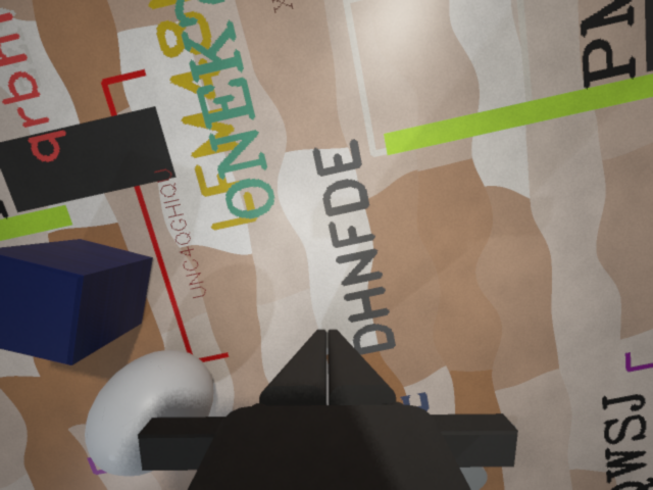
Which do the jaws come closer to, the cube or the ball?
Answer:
The ball.
